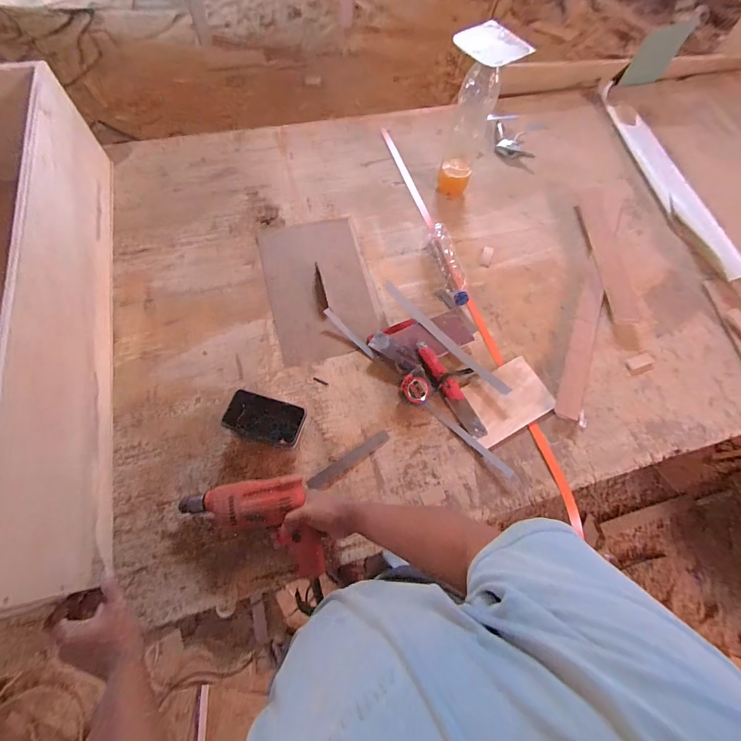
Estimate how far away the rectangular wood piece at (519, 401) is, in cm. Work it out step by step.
Edge pixels: (479, 442), (553, 396)
Physical span ≈ 18.3 cm
Span in the image = √((553 - 479)² + (442 - 396)²) = 87 px
Focal length ≈ 360 px
Depth = focal length × physical span / span in the image = 360 × 18.3 / 87 = 75.7 cm
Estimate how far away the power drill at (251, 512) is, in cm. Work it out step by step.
Edge pixels: (183, 498), (324, 572)
Physical span ≈ 26.6 cm
Span in the image = √((324 - 183)² + (572 - 498)²) = 159 px
Depth = focal length × physical span / span in the image = 360 × 26.6 / 159 = 60.2 cm
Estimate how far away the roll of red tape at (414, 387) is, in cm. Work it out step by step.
Edge pixels: (412, 373), (412, 404)
Physical span ≈ 6.3 cm
Span in the image = 404 - 373 = 31 px
Depth = focal length × physical span / span in the image = 360 × 6.3 / 31 = 73.2 cm
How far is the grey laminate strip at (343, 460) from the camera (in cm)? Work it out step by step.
Edge pixels: (310, 488), (387, 432)
Physical span ≈ 18.7 cm
Span in the image = √((387 - 310)² + (488 - 432)²) = 95 px
Depth = focal length × physical span / span in the image = 360 × 18.7 / 95 = 70.9 cm
